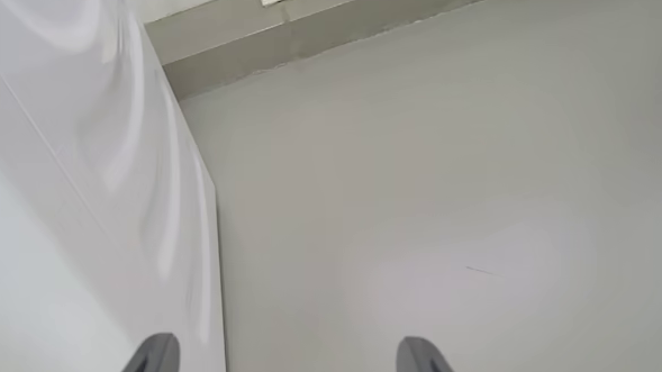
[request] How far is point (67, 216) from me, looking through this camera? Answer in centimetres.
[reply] 28.7 centimetres.
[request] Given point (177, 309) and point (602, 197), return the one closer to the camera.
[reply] Point (177, 309).
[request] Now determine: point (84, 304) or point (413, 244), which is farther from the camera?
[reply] Point (413, 244).
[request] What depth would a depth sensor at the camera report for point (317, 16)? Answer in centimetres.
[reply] 93.5 centimetres.
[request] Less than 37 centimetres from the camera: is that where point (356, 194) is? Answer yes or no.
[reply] No.
